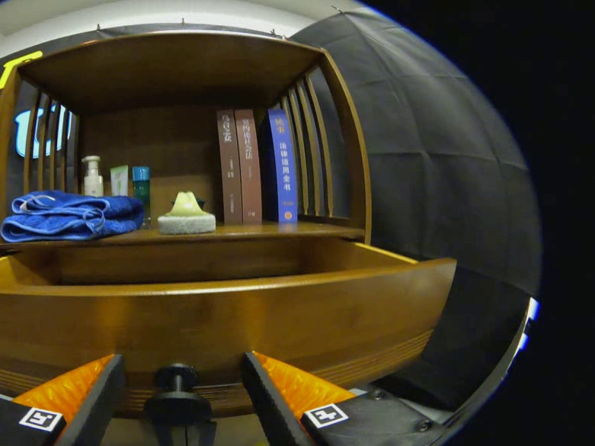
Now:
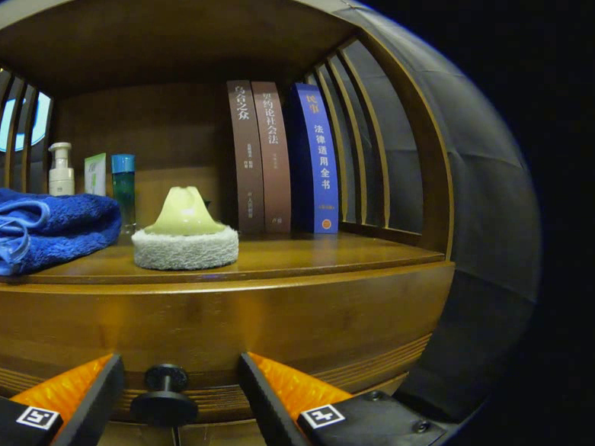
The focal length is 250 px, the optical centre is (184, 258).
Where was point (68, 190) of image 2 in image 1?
[100, 193]
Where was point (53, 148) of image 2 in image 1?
[86, 160]
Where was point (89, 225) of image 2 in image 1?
[127, 215]
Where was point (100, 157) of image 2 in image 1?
[124, 168]
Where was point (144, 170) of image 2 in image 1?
[155, 178]
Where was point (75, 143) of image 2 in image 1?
[102, 156]
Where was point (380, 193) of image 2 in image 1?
[325, 190]
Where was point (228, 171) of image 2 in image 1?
[217, 178]
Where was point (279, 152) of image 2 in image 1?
[253, 165]
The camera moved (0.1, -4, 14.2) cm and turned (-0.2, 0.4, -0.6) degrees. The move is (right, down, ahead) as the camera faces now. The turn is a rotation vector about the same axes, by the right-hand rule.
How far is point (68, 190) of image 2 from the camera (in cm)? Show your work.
Match in image 1: (100, 193)
Lens distortion: too large to triangulate
Estimated depth ≈ 35.5 cm
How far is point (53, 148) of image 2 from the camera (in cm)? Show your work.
Match in image 1: (86, 160)
Lens distortion: too large to triangulate
Estimated depth ≈ 33.1 cm
